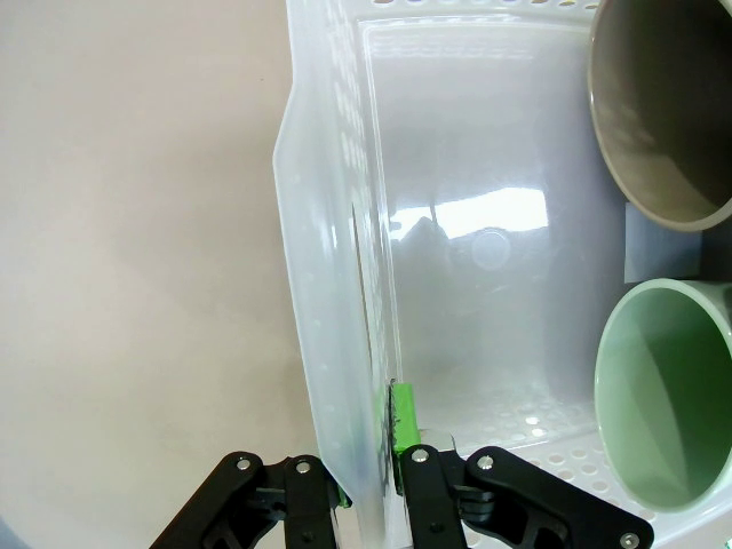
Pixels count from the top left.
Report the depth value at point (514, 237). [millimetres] It's roughly 166 millimetres from the lens.
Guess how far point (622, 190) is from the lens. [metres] 0.138 metres or so.
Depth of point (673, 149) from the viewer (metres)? Roughly 0.134 metres.
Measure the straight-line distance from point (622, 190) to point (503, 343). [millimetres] It's about 83 millimetres.
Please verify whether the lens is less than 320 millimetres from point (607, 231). yes
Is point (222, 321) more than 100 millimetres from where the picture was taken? yes
